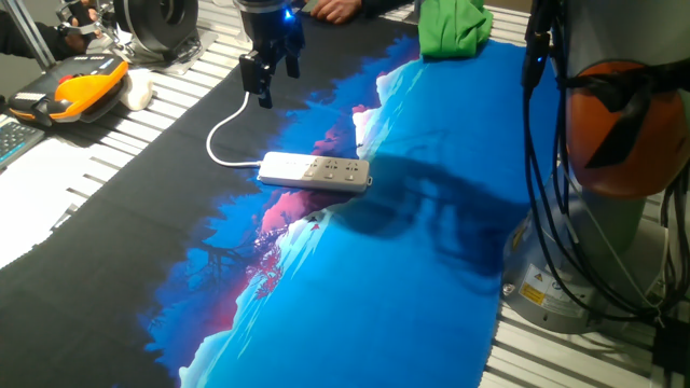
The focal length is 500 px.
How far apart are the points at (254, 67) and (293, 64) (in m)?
0.127
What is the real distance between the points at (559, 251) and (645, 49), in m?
0.311
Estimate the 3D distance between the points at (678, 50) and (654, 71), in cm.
2.5
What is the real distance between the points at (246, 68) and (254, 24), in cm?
6.4
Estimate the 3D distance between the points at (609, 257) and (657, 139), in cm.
23.1
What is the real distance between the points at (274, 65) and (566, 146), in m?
0.441
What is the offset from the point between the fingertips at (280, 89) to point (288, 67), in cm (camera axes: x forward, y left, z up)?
1.5, -1.1, 4.2
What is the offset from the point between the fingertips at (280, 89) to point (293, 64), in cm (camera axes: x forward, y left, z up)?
0.4, -2.1, 4.5
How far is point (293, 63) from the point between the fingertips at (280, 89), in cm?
5.1
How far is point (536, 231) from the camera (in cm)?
70.2
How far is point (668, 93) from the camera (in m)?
0.452
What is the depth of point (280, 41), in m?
0.767
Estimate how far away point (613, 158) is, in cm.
48.8
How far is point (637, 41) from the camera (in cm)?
44.8
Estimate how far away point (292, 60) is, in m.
0.835
